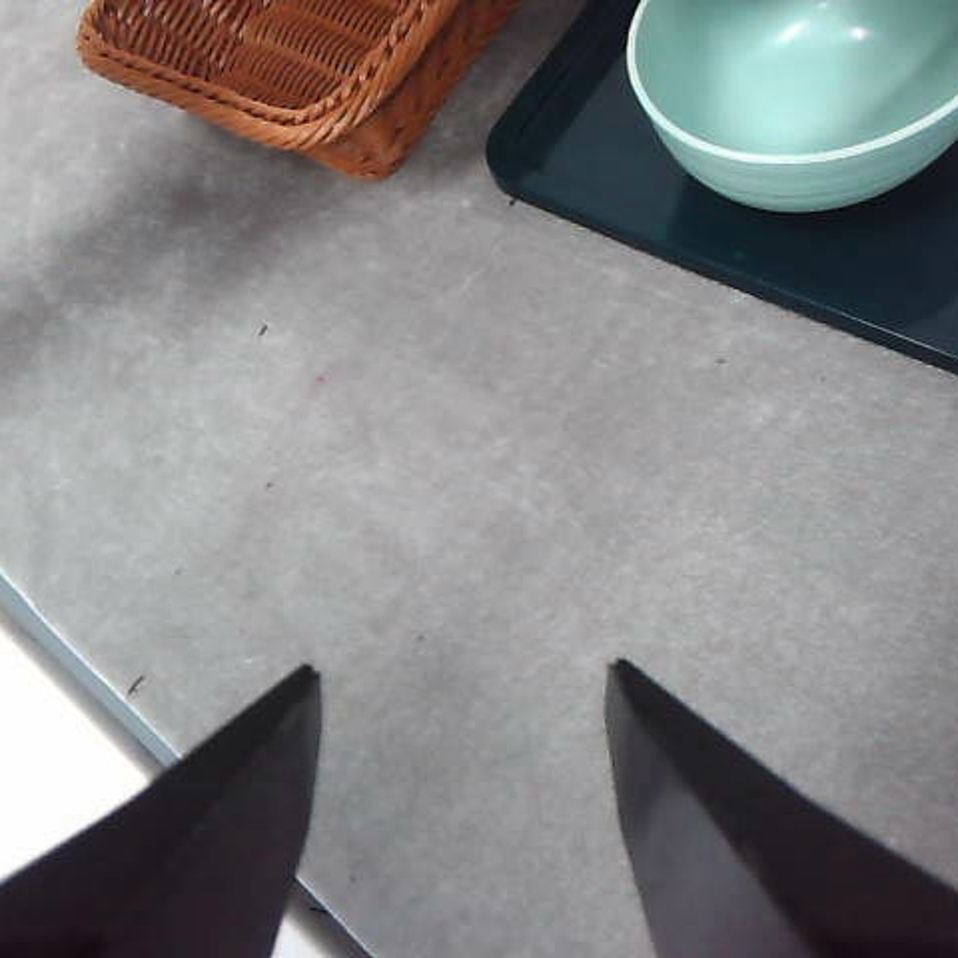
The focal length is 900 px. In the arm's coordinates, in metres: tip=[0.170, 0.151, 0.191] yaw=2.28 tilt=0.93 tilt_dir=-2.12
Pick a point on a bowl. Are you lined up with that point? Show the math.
Bowl: at (795, 104)
Where the gripper would land if it went straight down: (677, 837)
Offset right in the image ≈ 0.074 m
Offset up in the image ≈ 0.254 m
Image right, in the arm's axes = (cos(yaw), sin(yaw)) = (cos(2.28), sin(2.28)) = (-0.651, 0.759)
Image up, in the arm's axes = (-sin(yaw), cos(yaw)) = (-0.759, -0.651)
Move = offset right × image right + offset up × image up = 0.074 × (-0.651, 0.759) + 0.254 × (-0.759, -0.651) = (-0.241, -0.109) m
Goal = tip + move = (0.170, 0.151) + (-0.241, -0.109) = (-0.071, 0.042) m
Length of the move = √((-0.241)² + (-0.109)²) = 0.265 m
Lined up (within 0.02 m)? 0.265 ≥ 0.02, so no
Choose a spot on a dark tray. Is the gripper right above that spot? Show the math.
Dark tray: at (955, 270)
Where the gripper would land if it went straight down: (677, 837)
Offset right in the image ≈ 0.110 m
Offset up in the image ≈ 0.170 m
Image right, in the arm's axes = (cos(yaw), sin(yaw)) = (cos(2.28), sin(2.28)) = (-0.651, 0.759)
Image up, in the arm's axes = (-sin(yaw), cos(yaw)) = (-0.759, -0.651)
Move = offset right × image right + offset up × image up = 0.110 × (-0.651, 0.759) + 0.170 × (-0.759, -0.651) = (-0.201, -0.027) m
Goal = tip + move = (0.170, 0.151) + (-0.201, -0.027) = (-0.031, 0.124) m
Length of the move = √((-0.201)² + (-0.027)²) = 0.203 m
Lined up (within 0.02 m)? 0.203 ≥ 0.02, so no
